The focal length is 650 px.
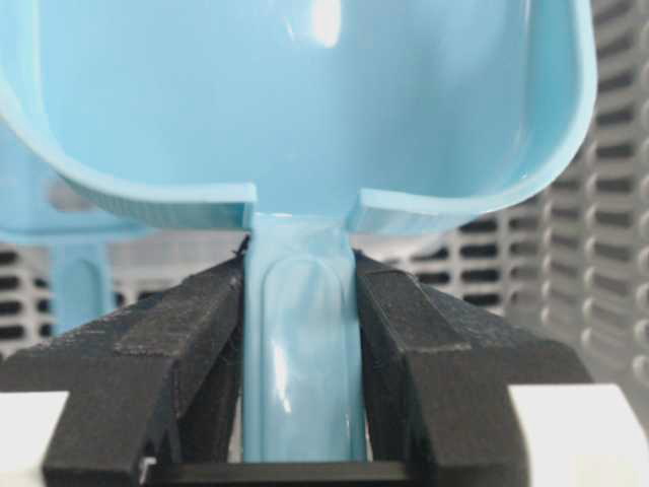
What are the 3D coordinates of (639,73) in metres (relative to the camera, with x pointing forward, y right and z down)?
(0.273, 0.139, -0.071)

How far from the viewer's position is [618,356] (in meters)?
0.290

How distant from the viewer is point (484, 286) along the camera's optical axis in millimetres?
370

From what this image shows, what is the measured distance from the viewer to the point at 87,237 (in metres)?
0.279

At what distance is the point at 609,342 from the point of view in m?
0.296

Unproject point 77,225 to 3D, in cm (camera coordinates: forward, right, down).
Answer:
(28.0, -10.2, -0.6)

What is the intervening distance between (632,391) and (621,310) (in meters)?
0.035

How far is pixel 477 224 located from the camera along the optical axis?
1.216ft

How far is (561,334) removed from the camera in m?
0.333

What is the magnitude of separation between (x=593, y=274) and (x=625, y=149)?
0.202 feet

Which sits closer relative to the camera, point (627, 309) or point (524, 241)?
point (627, 309)

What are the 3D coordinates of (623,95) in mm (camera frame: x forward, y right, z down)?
(283, 137, -63)

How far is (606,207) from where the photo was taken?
0.296 metres

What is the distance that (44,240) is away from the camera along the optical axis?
0.277 m

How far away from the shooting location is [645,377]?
0.903ft

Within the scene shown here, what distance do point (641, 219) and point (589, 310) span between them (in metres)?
0.057

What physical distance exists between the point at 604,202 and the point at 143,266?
214 mm

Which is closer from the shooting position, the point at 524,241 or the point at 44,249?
the point at 44,249

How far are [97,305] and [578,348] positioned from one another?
22.9 centimetres

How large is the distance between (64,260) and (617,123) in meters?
0.253
